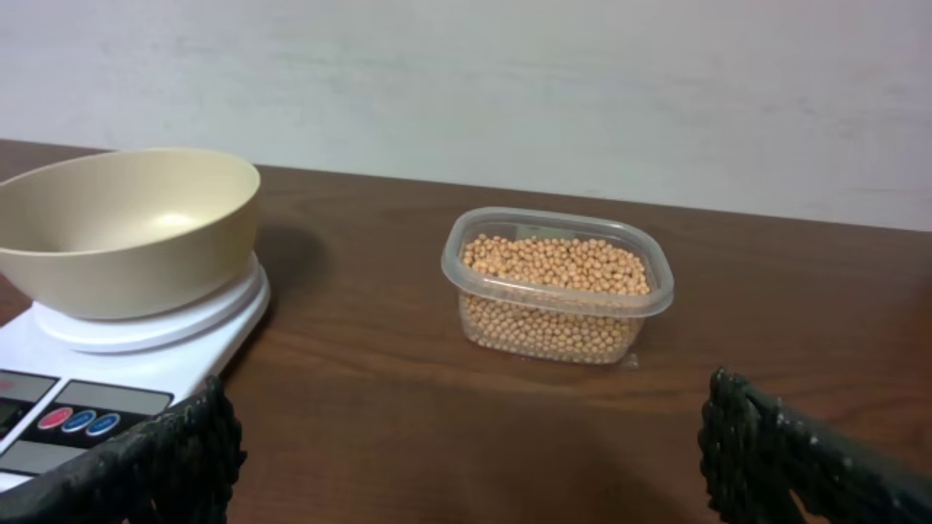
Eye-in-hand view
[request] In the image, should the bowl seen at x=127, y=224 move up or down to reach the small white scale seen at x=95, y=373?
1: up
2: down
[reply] 2: down
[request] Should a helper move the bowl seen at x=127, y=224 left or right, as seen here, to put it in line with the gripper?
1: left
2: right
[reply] 2: right
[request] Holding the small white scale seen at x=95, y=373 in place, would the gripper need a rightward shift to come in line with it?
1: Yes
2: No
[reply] 2: No
